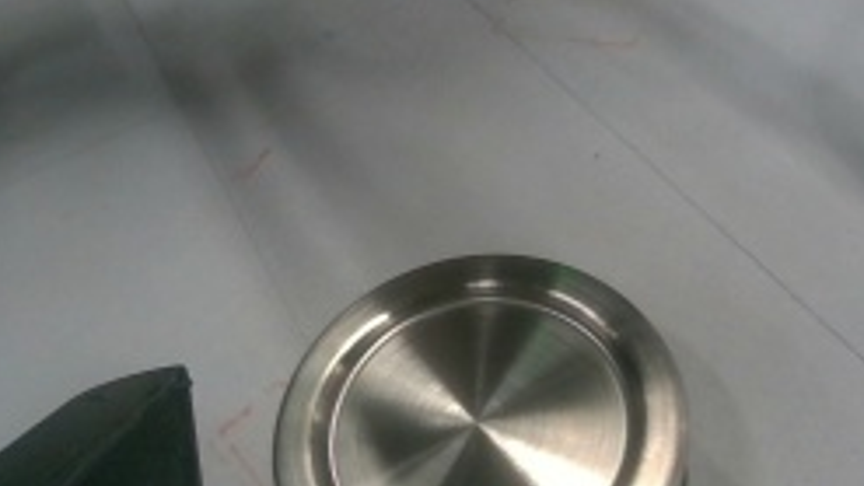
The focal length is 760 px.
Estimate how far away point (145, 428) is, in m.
0.077
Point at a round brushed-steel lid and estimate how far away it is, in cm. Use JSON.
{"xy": [484, 428], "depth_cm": 13.0}
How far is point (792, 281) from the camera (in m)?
0.160
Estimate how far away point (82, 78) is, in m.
0.238
